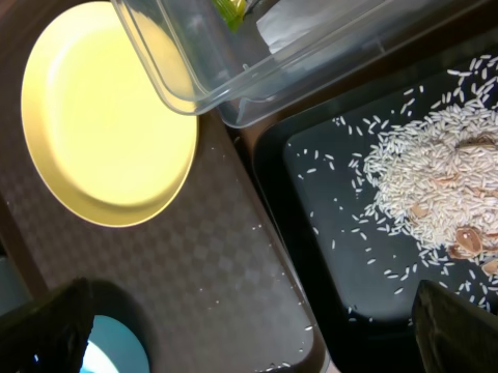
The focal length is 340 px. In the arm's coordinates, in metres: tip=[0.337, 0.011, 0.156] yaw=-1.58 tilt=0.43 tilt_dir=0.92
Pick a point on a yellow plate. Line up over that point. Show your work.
Yellow plate: at (112, 144)
Where the gripper would land: (327, 196)
Gap right in the image ≈ -0.192 m
Gap up in the image ≈ 0.033 m
Image right, in the arm's axes = (cos(yaw), sin(yaw)) = (cos(-1.58), sin(-1.58)) = (-0.009, -1.000)
Image up, in the arm's axes = (-sin(yaw), cos(yaw)) = (1.000, -0.009)
Move = gap right × image right + gap up × image up = -0.192 × (-0.009, -1.000) + 0.033 × (1.000, -0.009) = (0.035, 0.192) m
New position = tip + move = (0.337, 0.011) + (0.035, 0.192) = (0.372, 0.203) m
Distance to move = √(0.035² + 0.192²) = 0.195 m
Already lined up (within 0.02 m)? 0.195 ≥ 0.02, so no
